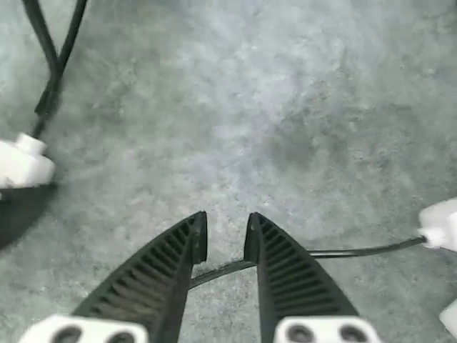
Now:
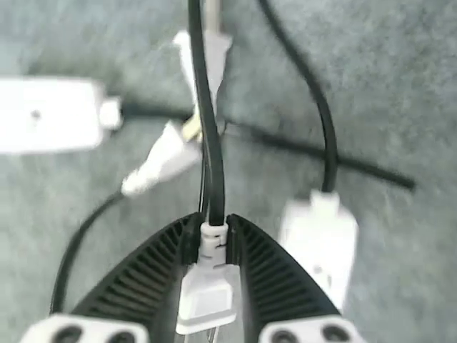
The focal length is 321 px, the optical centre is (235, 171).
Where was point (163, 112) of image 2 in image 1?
out of view
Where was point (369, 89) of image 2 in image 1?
out of view
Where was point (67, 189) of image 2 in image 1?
out of view
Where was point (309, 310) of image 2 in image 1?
on the gripper
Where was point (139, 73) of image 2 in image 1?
out of view
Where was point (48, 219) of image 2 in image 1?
out of view
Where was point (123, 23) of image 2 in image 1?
out of view
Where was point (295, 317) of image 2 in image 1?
on the gripper
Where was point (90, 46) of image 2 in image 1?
out of view
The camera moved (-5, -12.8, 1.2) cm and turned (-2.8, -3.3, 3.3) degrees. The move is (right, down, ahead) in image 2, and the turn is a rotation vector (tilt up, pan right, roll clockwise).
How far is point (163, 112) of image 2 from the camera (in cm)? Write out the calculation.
Match in image 1: out of view, so can't triangulate
Depth ≈ 15.0 cm
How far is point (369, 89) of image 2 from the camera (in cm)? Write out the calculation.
Match in image 1: out of view, so can't triangulate
Depth ≈ 14.3 cm
